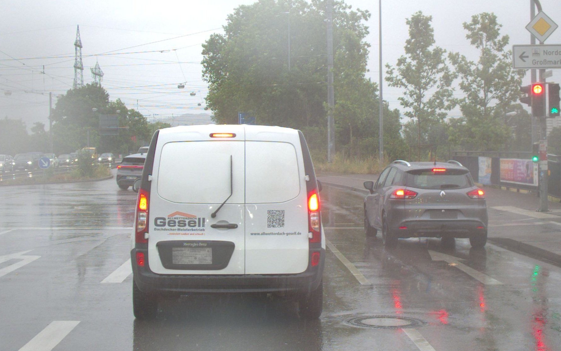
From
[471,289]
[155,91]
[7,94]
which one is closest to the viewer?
[155,91]

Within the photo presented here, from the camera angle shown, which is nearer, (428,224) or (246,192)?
(246,192)

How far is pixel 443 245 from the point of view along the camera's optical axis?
57.7 ft

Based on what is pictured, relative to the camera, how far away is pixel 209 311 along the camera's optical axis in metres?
9.38

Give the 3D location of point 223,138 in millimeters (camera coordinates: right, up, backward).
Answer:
(-499, 322, -9422)

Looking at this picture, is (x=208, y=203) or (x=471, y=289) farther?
(x=471, y=289)

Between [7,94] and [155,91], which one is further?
[7,94]

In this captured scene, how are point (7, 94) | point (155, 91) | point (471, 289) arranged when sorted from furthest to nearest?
point (7, 94) → point (471, 289) → point (155, 91)

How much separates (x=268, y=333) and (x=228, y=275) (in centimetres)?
62

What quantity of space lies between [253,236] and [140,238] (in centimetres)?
99

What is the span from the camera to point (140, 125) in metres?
9.37

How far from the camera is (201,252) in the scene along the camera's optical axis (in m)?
9.38

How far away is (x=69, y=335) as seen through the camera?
9147 millimetres

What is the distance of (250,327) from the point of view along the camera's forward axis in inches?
369

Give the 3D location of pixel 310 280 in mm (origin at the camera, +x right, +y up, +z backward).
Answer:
(265, -913, -9429)

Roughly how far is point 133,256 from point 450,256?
9.35 metres

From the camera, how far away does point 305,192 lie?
9.45 metres

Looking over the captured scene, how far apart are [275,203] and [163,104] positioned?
1.30 metres

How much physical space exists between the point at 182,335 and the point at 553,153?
1914 cm

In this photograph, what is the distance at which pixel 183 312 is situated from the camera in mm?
9310

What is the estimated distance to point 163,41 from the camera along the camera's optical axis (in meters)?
9.34

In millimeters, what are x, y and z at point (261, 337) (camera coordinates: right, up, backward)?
(-164, -1379, -9233)

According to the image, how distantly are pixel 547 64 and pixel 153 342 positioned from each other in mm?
19376
